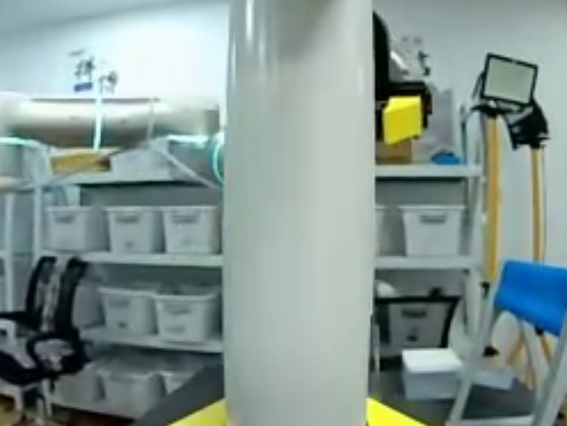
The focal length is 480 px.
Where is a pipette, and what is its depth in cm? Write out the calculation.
Pixel: (296, 266)
Edge pixels: (222, 317), (371, 315)
Span in pixels = √((371 − 222)² + (317 − 315)²) = 149 px
Real span ≈ 2.3 cm
Depth = focal length × real span / span in pixels = 480 × 2.3 / 149 = 7.4 cm
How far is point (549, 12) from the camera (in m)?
2.546
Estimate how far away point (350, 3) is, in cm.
6.7
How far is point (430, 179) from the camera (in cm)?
254.4
